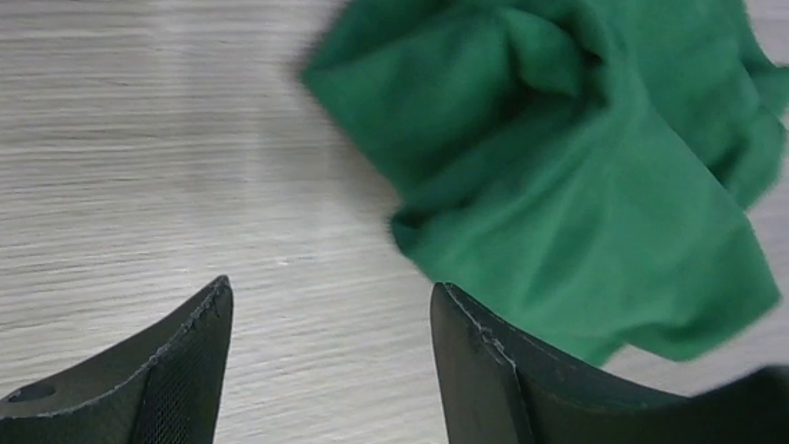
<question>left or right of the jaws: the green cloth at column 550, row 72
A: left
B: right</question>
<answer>B</answer>
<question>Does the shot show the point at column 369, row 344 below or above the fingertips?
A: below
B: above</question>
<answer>A</answer>
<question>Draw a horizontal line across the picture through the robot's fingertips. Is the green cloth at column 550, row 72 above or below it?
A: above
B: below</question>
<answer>A</answer>
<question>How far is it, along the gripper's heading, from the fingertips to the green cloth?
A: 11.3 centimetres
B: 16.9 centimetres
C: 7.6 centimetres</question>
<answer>C</answer>
